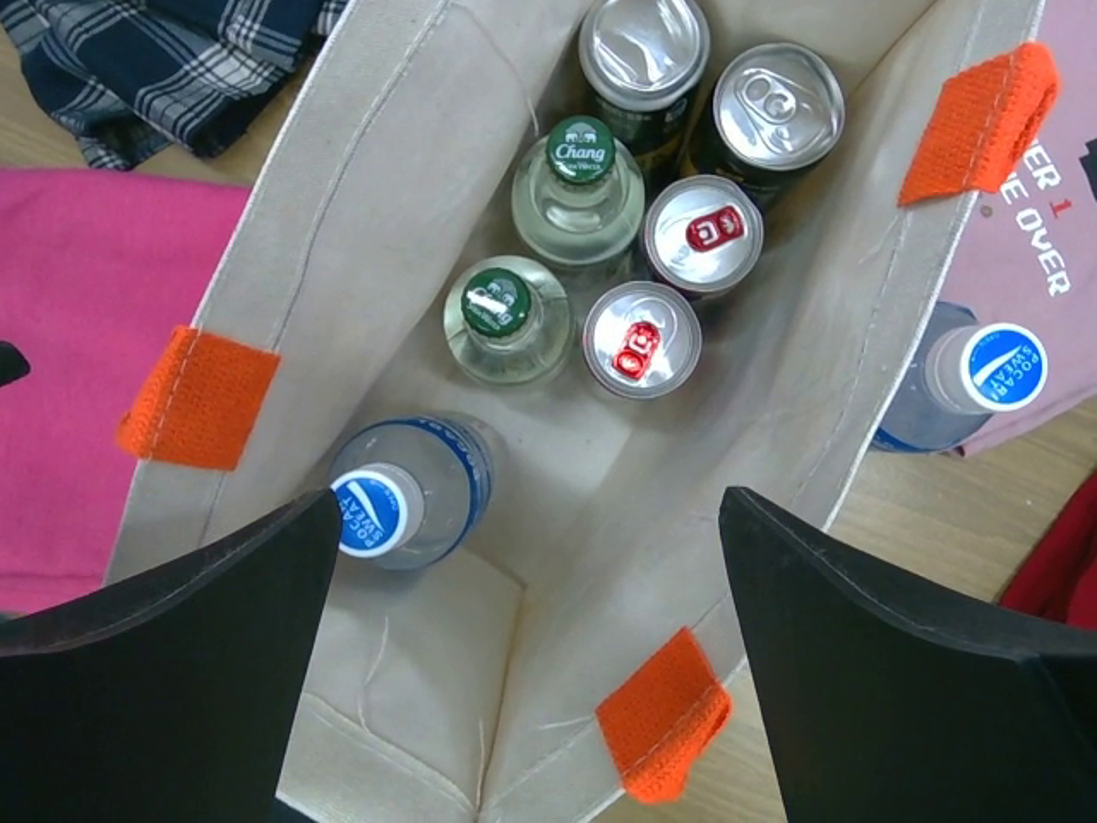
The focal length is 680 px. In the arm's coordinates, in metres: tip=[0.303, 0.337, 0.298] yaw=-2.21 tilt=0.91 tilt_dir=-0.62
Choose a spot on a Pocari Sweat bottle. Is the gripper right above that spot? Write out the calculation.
Pocari Sweat bottle: pixel (413, 475)
Where the gripper would land: (557, 464)
Error right in the image ≈ -0.047 m
Error up in the image ≈ 0.003 m
Image right, in the arm's axes = (cos(yaw), sin(yaw)) = (cos(-2.21), sin(-2.21)) = (-0.597, -0.803)
Image up, in the arm's axes = (-sin(yaw), cos(yaw)) = (0.803, -0.597)
Move = error right * image right + error up * image up = -0.047 * (-0.597, -0.803) + 0.003 * (0.803, -0.597) = (0.030, 0.036) m
New position = tip + move = (0.303, 0.337) + (0.030, 0.036) = (0.333, 0.373) m
Distance to move = sqrt(0.030^2 + 0.036^2) = 0.047 m
Lined up (within 0.02 m)? 0.047 >= 0.02, so no
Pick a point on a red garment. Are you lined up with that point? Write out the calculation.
Red garment: pixel (1053, 587)
Where the gripper would land: (557, 464)
Error right in the image ≈ 0.304 m
Error up in the image ≈ -0.079 m
Image right, in the arm's axes = (cos(yaw), sin(yaw)) = (cos(-2.21), sin(-2.21)) = (-0.597, -0.803)
Image up, in the arm's axes = (-sin(yaw), cos(yaw)) = (0.803, -0.597)
Move = error right * image right + error up * image up = 0.304 * (-0.597, -0.803) + (-0.079) * (0.803, -0.597) = (-0.245, -0.197) m
New position = tip + move = (0.303, 0.337) + (-0.245, -0.197) = (0.058, 0.140) m
Distance to move = sqrt((-0.245)^2 + (-0.197)^2) = 0.314 m
Lined up (within 0.02 m)? 0.314 >= 0.02, so no
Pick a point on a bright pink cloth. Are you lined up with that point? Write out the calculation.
Bright pink cloth: pixel (108, 252)
Where the gripper would land: (557, 464)
Error right in the image ≈ -0.271 m
Error up in the image ≈ 0.133 m
Image right, in the arm's axes = (cos(yaw), sin(yaw)) = (cos(-2.21), sin(-2.21)) = (-0.597, -0.803)
Image up, in the arm's axes = (-sin(yaw), cos(yaw)) = (0.803, -0.597)
Move = error right * image right + error up * image up = -0.271 * (-0.597, -0.803) + 0.133 * (0.803, -0.597) = (0.269, 0.138) m
New position = tip + move = (0.303, 0.337) + (0.269, 0.138) = (0.572, 0.475) m
Distance to move = sqrt(0.269^2 + 0.138^2) = 0.302 m
Lined up (within 0.02 m)? 0.302 >= 0.02, so no
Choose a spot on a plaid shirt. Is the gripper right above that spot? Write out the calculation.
Plaid shirt: pixel (139, 76)
Where the gripper would land: (557, 464)
Error right in the image ≈ -0.244 m
Error up in the image ≈ 0.235 m
Image right, in the arm's axes = (cos(yaw), sin(yaw)) = (cos(-2.21), sin(-2.21)) = (-0.597, -0.803)
Image up, in the arm's axes = (-sin(yaw), cos(yaw)) = (0.803, -0.597)
Move = error right * image right + error up * image up = -0.244 * (-0.597, -0.803) + 0.235 * (0.803, -0.597) = (0.334, 0.056) m
New position = tip + move = (0.303, 0.337) + (0.334, 0.056) = (0.637, 0.393) m
Distance to move = sqrt(0.334^2 + 0.056^2) = 0.339 m
Lined up (within 0.02 m)? 0.339 >= 0.02, so no
